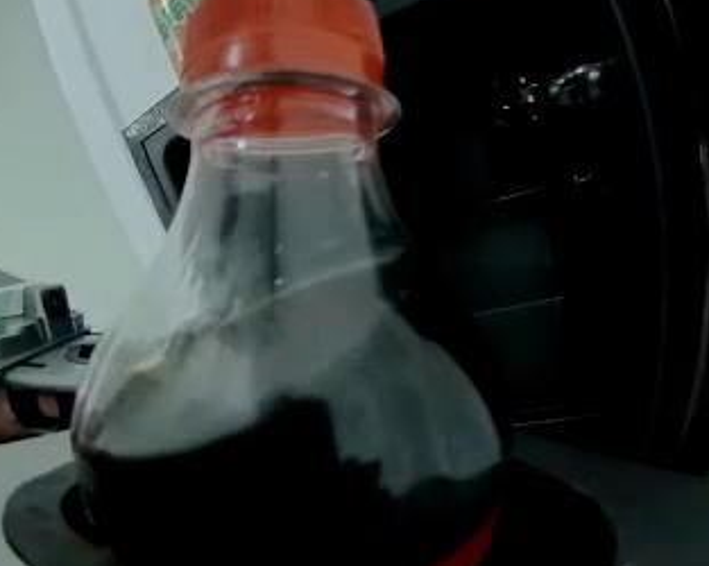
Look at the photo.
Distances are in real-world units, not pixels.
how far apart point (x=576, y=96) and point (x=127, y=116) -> 76.1cm
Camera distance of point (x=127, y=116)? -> 57.0cm
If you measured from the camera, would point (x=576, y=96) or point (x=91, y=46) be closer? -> Point (x=576, y=96)
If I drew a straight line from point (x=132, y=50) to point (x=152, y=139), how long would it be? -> 51.6cm
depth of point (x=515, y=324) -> 53.5cm
